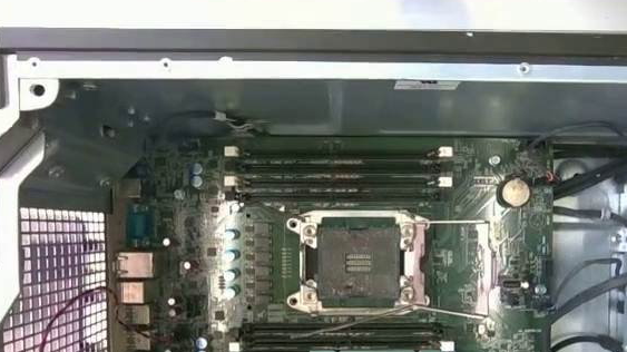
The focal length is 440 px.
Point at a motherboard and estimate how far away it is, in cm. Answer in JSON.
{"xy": [290, 247], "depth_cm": 32.2}
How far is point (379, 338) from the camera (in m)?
0.322
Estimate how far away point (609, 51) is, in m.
0.172
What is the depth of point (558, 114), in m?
0.257
